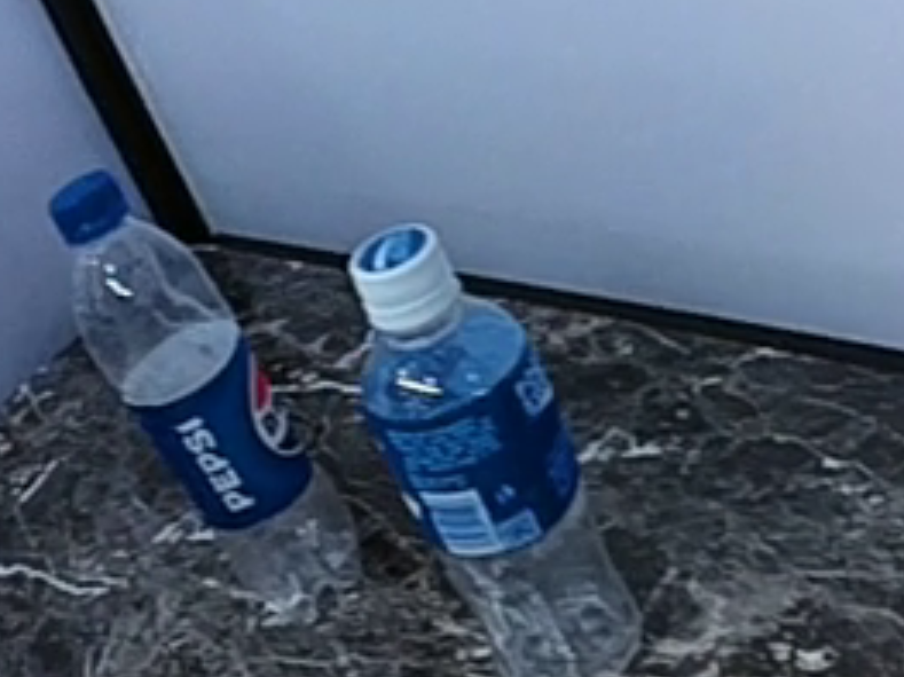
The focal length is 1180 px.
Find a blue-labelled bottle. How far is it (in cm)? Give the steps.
Pixel: (458, 400)
Edges: (407, 503), (561, 426)
Size in pixels = √((561 − 407)² + (503 − 426)²) = 172 px
Real size ≈ 6.0 cm
Distance from the camera = focal length × real size ÷ size in pixels = 1180 × 6.0 ÷ 172 = 41.2 cm
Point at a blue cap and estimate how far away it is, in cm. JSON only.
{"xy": [94, 204], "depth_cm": 43.3}
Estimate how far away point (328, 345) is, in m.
0.743
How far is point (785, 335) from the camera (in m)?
0.627
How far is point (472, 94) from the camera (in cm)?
67.5
